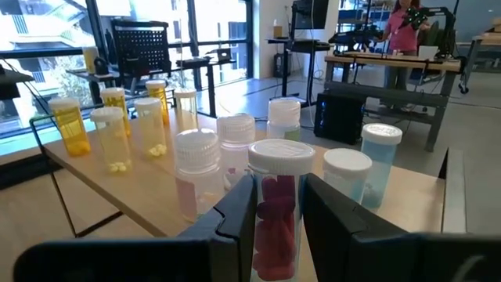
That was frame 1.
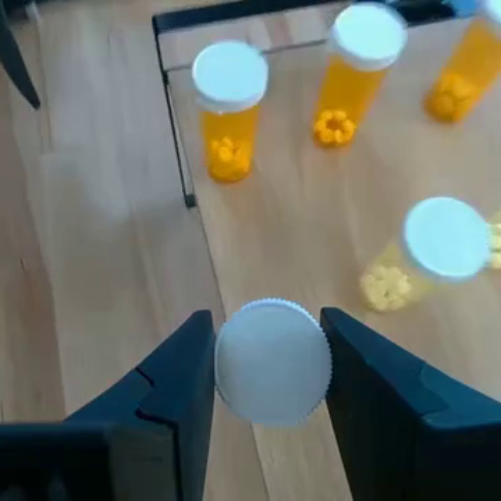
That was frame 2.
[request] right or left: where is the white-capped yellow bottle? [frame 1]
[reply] Left.
